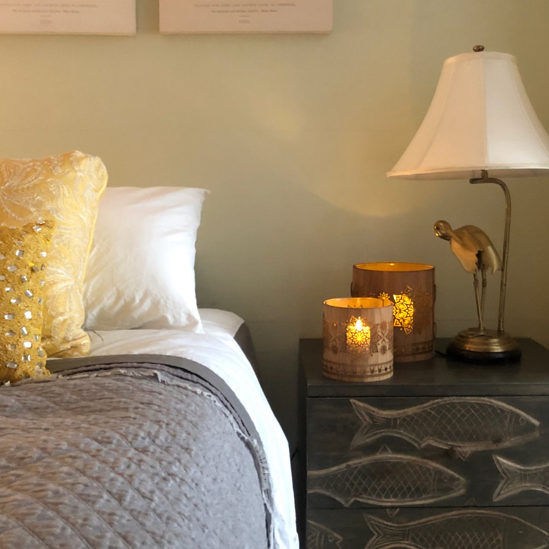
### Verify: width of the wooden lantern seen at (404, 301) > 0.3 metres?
No.

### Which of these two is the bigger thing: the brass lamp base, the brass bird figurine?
The brass bird figurine.

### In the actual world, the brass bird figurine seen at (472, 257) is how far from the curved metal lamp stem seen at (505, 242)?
0.10 metres.

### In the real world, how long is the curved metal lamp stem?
0.36 metres.

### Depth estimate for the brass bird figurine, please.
2.06 metres.

